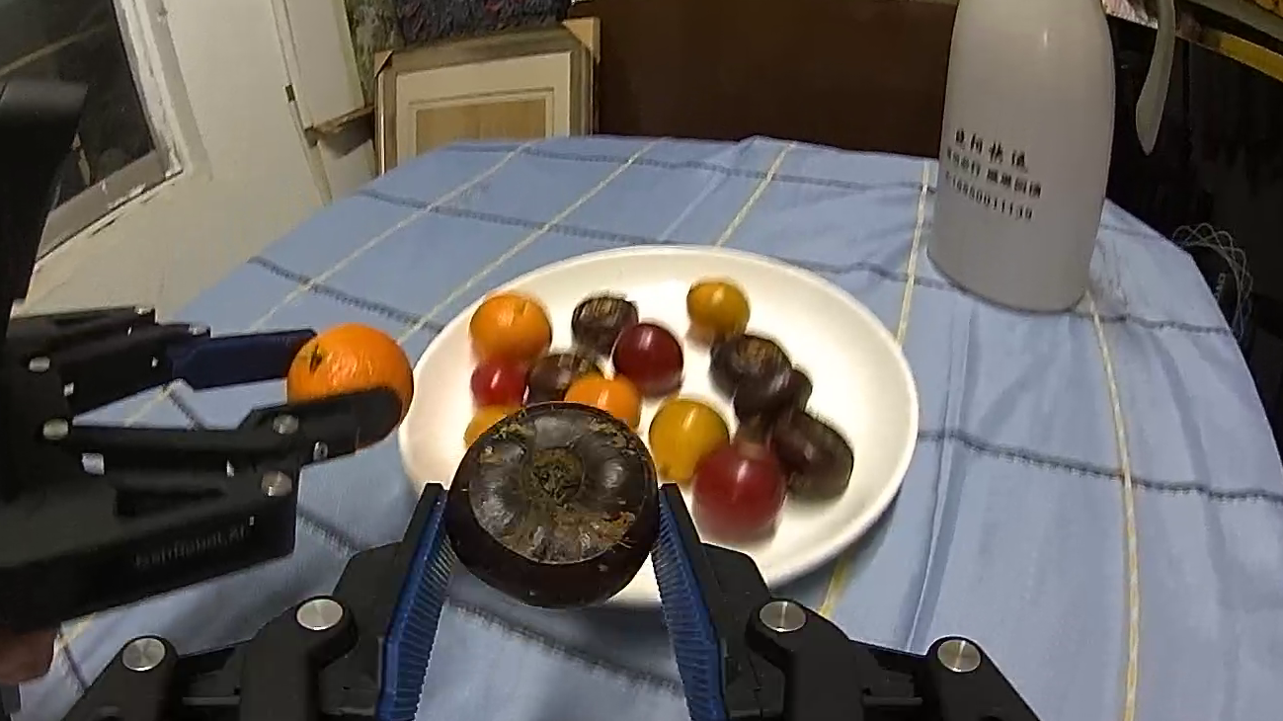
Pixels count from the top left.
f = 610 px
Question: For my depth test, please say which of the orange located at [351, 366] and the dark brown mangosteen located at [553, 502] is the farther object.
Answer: the orange

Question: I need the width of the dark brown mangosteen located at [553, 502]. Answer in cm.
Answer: roughly 3.9cm

